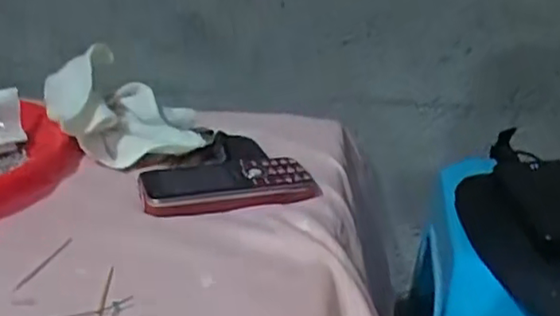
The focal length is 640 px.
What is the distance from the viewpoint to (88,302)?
33.7 cm

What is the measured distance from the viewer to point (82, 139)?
48.8cm

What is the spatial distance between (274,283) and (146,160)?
186 millimetres

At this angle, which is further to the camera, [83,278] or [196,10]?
[196,10]

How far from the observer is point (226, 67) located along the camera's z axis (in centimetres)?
93.9

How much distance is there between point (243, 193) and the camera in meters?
0.448

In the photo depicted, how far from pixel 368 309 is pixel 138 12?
1.486 ft

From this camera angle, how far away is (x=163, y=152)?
19.99 inches

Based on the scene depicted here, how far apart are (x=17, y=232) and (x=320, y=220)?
0.650 feet

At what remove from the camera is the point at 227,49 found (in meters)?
0.874

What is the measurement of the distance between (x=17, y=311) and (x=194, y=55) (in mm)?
562

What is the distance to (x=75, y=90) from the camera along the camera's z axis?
536 millimetres

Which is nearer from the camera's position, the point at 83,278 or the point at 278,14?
the point at 83,278

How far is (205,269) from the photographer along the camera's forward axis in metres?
0.380

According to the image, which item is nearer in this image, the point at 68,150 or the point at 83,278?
the point at 83,278

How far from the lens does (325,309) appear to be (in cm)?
34.5

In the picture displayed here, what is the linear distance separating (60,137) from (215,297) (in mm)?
202

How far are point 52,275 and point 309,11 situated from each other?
0.549 meters

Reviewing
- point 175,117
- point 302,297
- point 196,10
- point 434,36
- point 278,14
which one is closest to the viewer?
point 302,297

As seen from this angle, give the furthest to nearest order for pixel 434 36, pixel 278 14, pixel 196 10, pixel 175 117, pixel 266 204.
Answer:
pixel 434 36 > pixel 278 14 > pixel 196 10 > pixel 175 117 > pixel 266 204

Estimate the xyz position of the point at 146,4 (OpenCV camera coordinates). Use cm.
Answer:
(-13.6, -15.7, 65.7)

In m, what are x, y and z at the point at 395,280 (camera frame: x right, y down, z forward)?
(0.170, 0.180, 0.945)

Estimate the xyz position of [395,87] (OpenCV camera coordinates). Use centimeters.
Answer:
(15.5, -9.5, 85.8)
